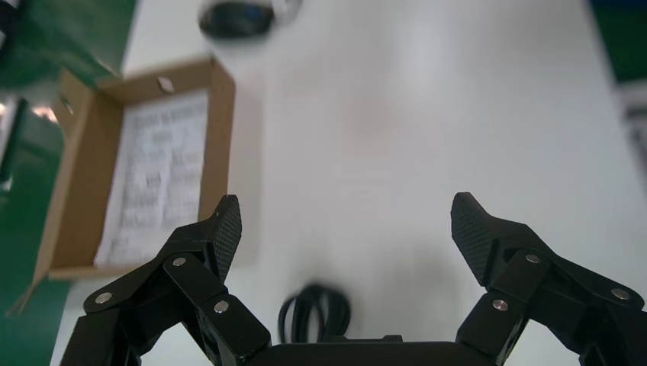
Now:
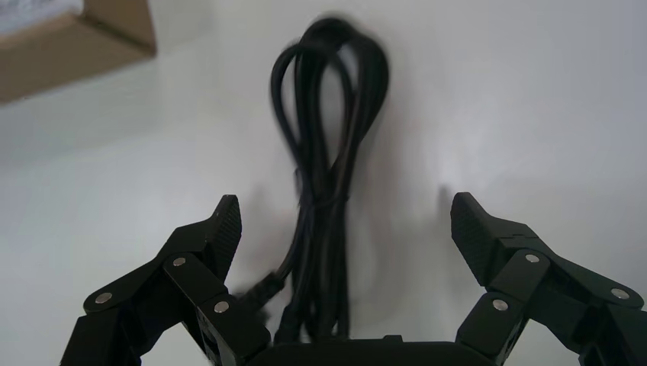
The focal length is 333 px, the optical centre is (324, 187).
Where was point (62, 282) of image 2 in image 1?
out of view
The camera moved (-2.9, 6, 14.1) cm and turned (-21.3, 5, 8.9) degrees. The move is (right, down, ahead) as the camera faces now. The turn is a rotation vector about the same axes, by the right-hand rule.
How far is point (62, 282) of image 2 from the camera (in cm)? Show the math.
Match in image 1: out of view, so can't triangulate
Estimated depth: about 55.9 cm
